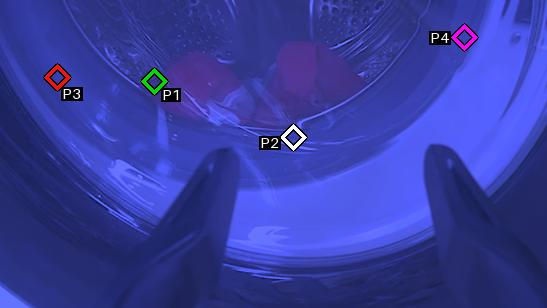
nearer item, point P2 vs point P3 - Point P3
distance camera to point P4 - 32.0 cm
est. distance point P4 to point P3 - 29.0 cm
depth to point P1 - 39.1 cm
